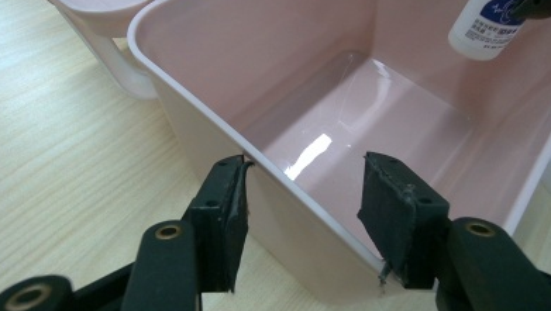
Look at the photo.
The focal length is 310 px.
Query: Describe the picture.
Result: A black gripper is at the edge of an open pale pink plastic box on a light wood-grain surface, with a white labelled bottle at the upper right.
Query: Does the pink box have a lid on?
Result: No, it's open
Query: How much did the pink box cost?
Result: I can't tell its price from a photo.
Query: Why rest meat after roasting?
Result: Resting helps the meat hold on to its juices when it's cut.
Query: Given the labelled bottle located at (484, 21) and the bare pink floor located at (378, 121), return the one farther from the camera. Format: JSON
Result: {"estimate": "bare pink floor"}
